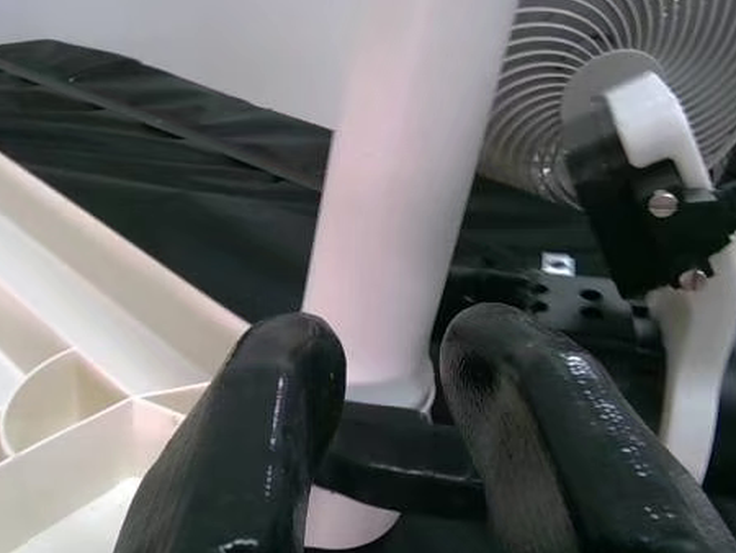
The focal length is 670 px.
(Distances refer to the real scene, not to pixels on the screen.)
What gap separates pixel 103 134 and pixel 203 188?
0.089 metres

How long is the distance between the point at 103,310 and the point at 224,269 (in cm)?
6.8

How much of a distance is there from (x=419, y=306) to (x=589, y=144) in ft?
0.202

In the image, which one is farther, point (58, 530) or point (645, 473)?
point (58, 530)

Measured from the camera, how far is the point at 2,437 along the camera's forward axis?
17.2cm

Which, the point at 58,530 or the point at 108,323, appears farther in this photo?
the point at 108,323

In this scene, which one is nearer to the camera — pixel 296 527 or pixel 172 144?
pixel 296 527

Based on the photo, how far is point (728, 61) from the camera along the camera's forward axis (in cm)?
46.4

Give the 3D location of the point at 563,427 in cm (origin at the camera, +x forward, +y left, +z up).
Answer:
(6.7, -1.9, -1.5)

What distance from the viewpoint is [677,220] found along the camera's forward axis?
145mm

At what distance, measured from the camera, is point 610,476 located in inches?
2.41

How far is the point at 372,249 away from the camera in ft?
0.578

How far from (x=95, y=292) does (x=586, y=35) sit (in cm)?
37.2

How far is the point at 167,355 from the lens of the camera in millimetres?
243

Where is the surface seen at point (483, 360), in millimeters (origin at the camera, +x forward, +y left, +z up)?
(86, -15, -11)

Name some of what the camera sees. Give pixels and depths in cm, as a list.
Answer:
- round socket (66, 401): 19.9 cm

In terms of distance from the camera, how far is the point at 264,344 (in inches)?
3.32

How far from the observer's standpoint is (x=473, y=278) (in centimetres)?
19.4
